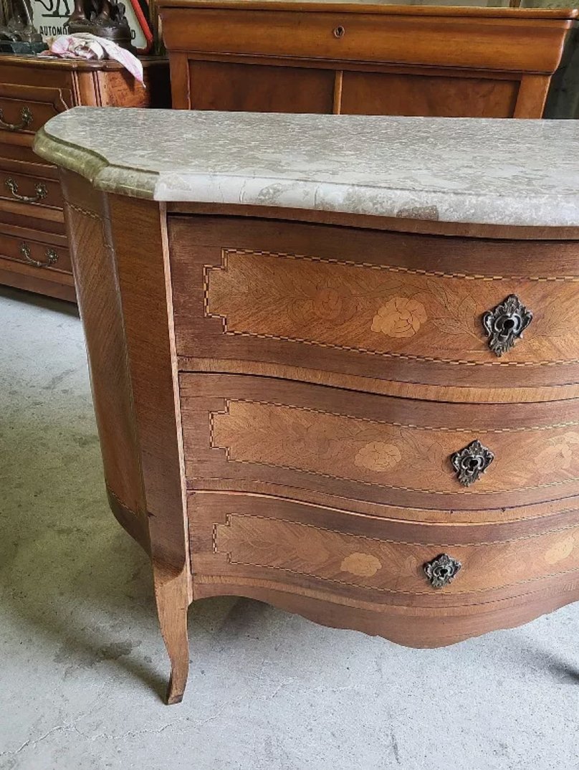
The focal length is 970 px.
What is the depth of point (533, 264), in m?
1.213
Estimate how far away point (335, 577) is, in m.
1.512
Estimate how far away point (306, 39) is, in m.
2.310
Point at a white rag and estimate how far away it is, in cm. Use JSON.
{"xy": [92, 51], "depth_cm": 255.3}
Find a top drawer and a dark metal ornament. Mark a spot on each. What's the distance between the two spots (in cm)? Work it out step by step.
Top drawer: pixel (370, 39), depth ~ 225.7 cm
Dark metal ornament: pixel (506, 324), depth ~ 124.5 cm
Gap in the image plane ~ 73.4 cm
Depth gap = 225.7 - 124.5 = 101.2 cm
Straight-line distance = sqrt(gap in the image plane**2 + depth gap**2) = sqrt(73.4**2 + 101.2**2) = 125.0 cm
